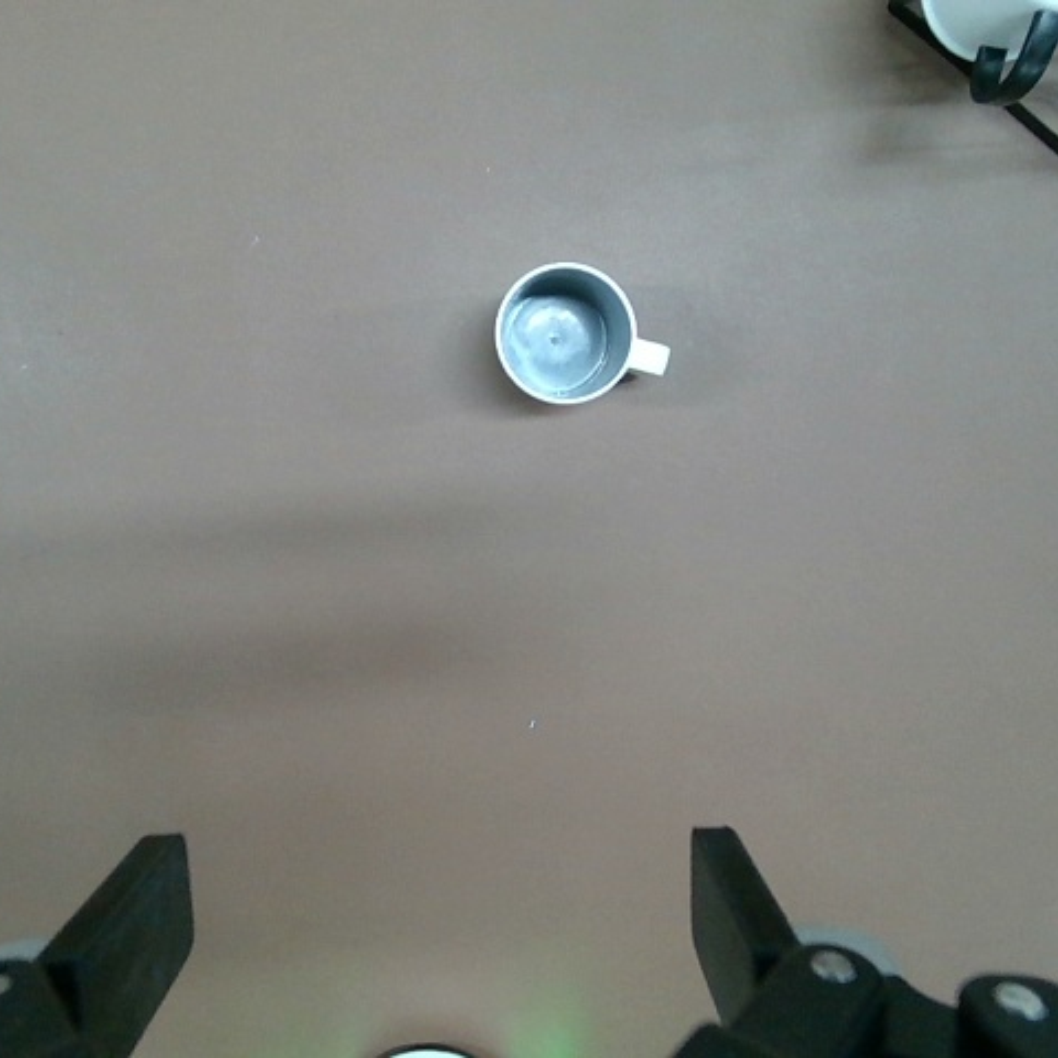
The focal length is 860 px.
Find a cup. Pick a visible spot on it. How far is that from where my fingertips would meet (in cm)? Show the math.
Where the fingertips would meet: at (445, 843), depth ≈ 16.4 cm
Cup: at (567, 325), depth ≈ 57.6 cm
Ahead = object depth − fingertip depth = 57.6 − 16.4 = 41.2 cm
Right of the fingertips ≈ 5.5 cm
Down from the fingertips ≈ -20.0 cm
Straight-line distance = √(ahead² + right² + down²) = √(41.2² + 5.5² + (-20.0)²) = 46.1 cm
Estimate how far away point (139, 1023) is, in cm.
13.0
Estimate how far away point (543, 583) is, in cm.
62.4
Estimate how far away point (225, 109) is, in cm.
56.3
